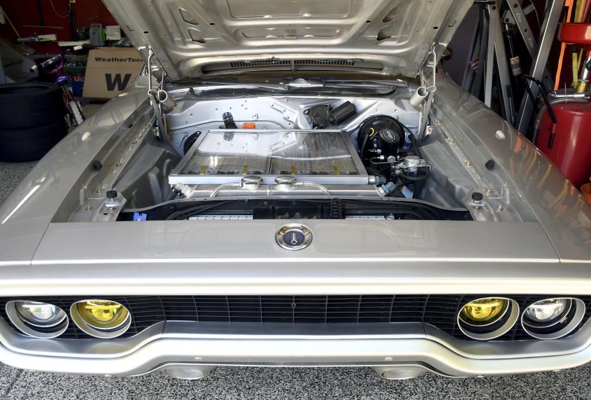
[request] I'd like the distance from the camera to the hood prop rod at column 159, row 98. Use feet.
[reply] 7.1
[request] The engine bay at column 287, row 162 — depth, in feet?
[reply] 6.5
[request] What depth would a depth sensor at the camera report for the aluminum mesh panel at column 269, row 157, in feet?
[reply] 6.7
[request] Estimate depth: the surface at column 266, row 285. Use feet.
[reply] 4.5
